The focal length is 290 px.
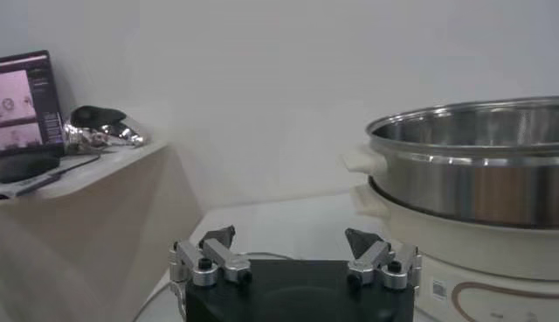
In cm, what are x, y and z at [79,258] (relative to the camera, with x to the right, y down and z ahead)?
(-60.1, 27.7, 85.5)

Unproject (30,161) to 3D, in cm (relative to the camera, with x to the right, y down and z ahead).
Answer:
(-45.7, -0.8, 52.3)

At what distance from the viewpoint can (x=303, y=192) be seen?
0.759 metres

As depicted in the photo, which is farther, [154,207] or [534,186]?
[154,207]

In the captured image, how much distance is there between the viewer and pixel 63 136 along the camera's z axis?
73.1 cm

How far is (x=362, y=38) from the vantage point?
0.671 m

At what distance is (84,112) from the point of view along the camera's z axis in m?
0.674

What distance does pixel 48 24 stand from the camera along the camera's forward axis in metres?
0.721

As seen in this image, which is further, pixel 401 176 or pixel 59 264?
pixel 59 264

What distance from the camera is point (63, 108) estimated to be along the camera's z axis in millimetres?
761

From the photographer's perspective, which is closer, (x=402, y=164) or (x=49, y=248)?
(x=402, y=164)

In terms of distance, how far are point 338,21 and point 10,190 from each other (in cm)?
68.5

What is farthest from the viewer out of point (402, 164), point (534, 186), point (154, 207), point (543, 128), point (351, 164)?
point (154, 207)

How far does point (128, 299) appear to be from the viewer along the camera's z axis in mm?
874

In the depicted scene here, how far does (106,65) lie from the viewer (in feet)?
2.394

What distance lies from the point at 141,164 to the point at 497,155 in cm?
77.5

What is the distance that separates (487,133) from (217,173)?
0.591 metres

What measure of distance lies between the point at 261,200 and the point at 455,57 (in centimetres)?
58.5

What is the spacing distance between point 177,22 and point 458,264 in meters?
0.738

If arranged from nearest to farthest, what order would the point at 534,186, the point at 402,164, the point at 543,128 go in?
1. the point at 534,186
2. the point at 402,164
3. the point at 543,128

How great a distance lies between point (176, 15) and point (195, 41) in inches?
2.89

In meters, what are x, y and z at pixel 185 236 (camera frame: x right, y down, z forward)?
(-0.266, 0.200, 0.815)

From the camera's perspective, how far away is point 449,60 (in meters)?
0.671
